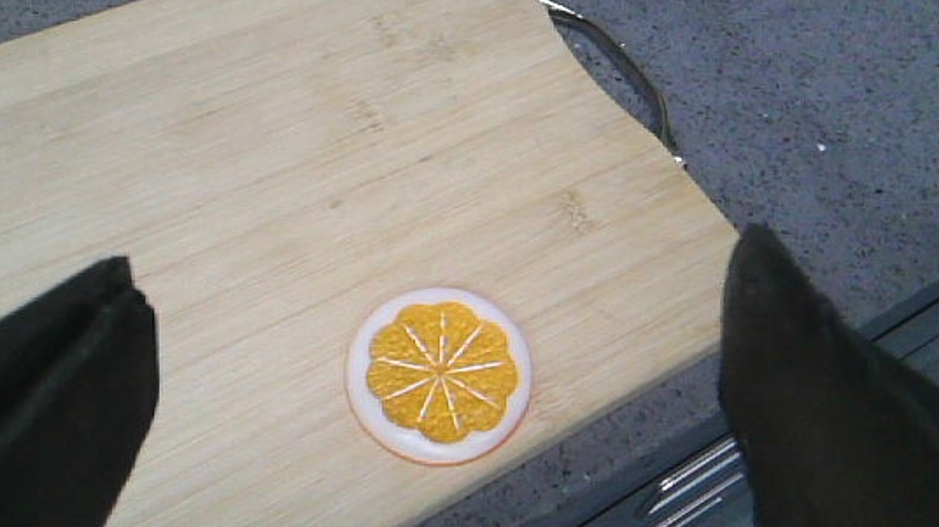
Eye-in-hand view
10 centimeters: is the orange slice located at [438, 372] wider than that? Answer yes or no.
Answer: No
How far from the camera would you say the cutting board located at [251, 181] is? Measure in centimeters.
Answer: It's roughly 31.6 centimeters from the lens.
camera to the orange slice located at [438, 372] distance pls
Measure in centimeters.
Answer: Around 27.2 centimeters.
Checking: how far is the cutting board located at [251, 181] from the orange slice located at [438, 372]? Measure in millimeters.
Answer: They're about 101 millimeters apart.
